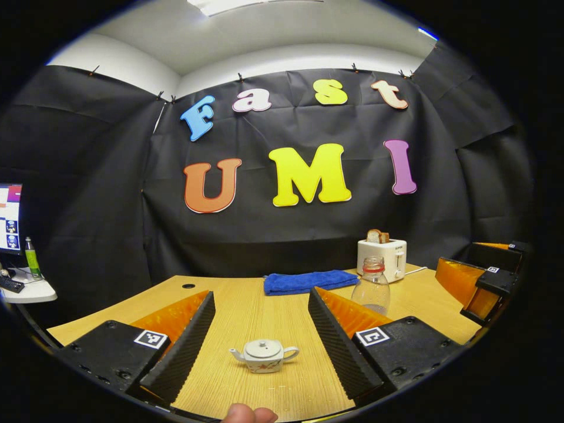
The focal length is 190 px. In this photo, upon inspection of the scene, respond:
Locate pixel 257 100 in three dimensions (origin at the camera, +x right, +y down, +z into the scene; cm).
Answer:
(-12.7, -73.3, 90.8)

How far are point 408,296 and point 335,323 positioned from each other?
508mm

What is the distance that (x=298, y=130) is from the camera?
33.57 inches

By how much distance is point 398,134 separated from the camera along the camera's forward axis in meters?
0.770

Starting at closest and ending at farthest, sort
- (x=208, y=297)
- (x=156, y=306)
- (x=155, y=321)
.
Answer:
(x=155, y=321), (x=208, y=297), (x=156, y=306)

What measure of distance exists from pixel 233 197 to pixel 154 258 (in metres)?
0.581

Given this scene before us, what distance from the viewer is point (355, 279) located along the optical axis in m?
0.585

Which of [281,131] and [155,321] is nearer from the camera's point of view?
[155,321]

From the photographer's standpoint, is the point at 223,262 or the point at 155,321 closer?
the point at 155,321

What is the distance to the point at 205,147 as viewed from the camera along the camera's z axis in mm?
893

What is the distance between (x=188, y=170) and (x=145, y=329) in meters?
0.982

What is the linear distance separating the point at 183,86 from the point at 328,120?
4.033 feet

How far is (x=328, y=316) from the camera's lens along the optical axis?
0.097 m

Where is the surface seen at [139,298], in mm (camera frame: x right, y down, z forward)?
(-460, 325, 419)

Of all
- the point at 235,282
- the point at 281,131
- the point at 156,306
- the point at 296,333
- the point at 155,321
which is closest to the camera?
the point at 155,321

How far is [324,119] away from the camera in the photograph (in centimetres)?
84.7

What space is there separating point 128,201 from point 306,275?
960mm

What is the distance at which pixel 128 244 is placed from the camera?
2.287 feet

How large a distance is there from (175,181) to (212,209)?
0.294 meters

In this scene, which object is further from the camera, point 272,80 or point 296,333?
point 272,80

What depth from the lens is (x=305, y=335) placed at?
0.311m

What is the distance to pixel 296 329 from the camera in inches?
13.36

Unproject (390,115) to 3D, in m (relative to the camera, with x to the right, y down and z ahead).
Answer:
(0.620, -0.605, 0.787)
